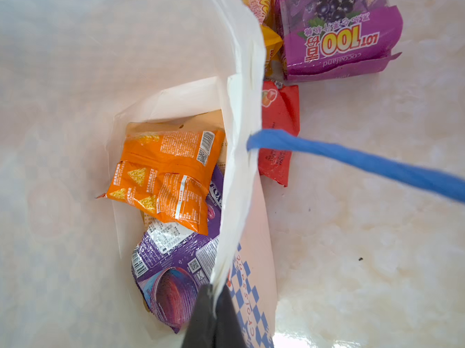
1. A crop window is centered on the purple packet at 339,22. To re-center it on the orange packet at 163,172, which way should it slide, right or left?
left
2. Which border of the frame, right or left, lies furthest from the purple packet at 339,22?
left
